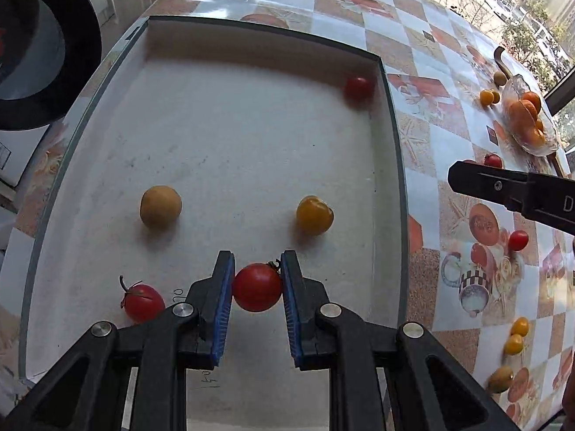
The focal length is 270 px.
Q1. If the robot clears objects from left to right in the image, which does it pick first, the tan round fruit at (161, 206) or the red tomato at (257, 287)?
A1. the tan round fruit

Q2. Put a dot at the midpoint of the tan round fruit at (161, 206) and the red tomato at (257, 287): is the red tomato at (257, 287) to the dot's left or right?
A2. right

